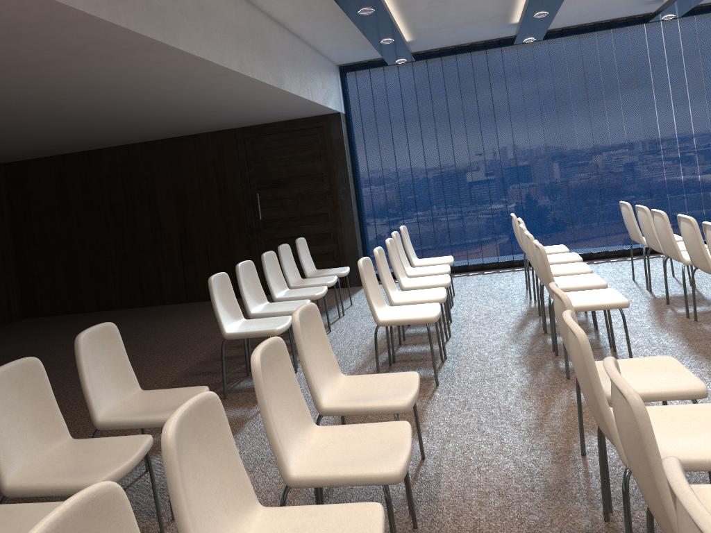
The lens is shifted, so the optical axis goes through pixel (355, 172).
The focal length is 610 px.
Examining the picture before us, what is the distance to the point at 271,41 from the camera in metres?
5.80

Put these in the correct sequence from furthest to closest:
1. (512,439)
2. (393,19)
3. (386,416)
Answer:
(393,19) > (386,416) > (512,439)

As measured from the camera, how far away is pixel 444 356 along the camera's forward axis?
4.80 metres

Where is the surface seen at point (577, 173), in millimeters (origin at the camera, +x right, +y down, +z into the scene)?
(2981, 17, 8177)

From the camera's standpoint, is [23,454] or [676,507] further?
[23,454]

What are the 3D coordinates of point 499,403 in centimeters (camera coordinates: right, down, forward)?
(89, 144, 378)

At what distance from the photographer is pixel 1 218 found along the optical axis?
9343 millimetres

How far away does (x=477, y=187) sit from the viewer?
331 inches

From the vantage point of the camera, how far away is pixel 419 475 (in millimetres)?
3015

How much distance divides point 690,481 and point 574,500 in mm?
518

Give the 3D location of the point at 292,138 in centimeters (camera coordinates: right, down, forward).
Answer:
(-90, -49, 872)

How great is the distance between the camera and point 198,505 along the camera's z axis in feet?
5.74

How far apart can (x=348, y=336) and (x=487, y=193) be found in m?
3.43

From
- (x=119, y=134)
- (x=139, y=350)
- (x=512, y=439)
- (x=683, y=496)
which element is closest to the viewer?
(x=683, y=496)

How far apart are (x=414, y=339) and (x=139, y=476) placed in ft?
8.91

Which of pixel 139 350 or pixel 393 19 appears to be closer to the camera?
pixel 393 19

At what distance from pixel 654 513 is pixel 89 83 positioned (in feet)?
14.2

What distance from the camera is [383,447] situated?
7.71 feet

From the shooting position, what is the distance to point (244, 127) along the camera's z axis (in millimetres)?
8815

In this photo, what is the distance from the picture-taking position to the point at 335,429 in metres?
2.54

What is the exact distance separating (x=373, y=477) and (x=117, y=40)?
2.68 meters

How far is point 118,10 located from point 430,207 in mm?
5939

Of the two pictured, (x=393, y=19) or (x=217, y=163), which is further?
(x=217, y=163)
